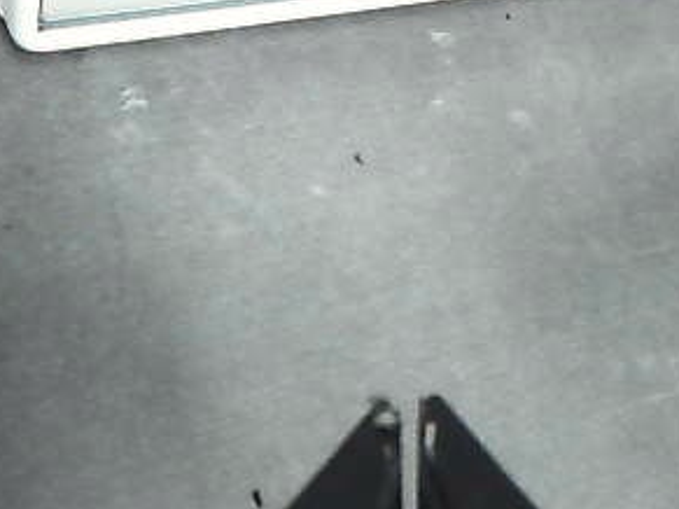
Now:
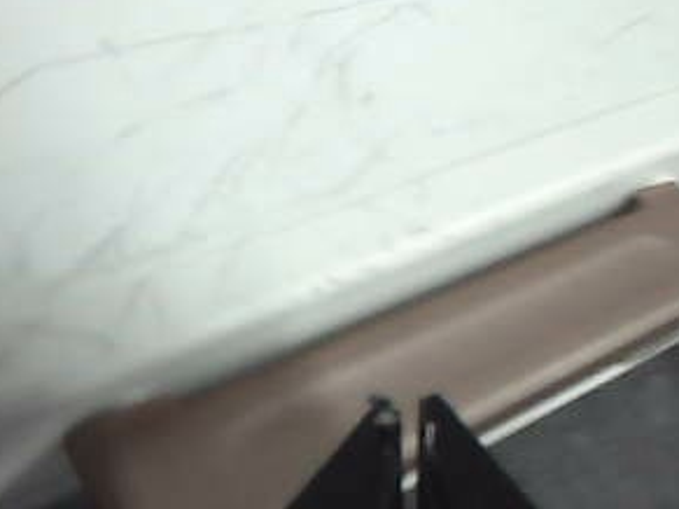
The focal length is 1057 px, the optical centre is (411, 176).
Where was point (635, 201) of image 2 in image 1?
out of view
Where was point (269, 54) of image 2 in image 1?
out of view
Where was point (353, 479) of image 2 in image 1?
on the gripper
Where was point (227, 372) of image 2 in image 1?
out of view
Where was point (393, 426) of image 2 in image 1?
on the gripper
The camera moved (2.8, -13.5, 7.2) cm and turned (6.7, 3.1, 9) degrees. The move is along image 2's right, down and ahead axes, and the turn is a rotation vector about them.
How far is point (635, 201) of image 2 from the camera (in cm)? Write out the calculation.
In image 1: out of view, so can't triangulate
Depth by eye ≈ 22.3 cm
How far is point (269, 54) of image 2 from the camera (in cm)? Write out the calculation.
In image 1: out of view, so can't triangulate
Depth by eye ≈ 19.5 cm
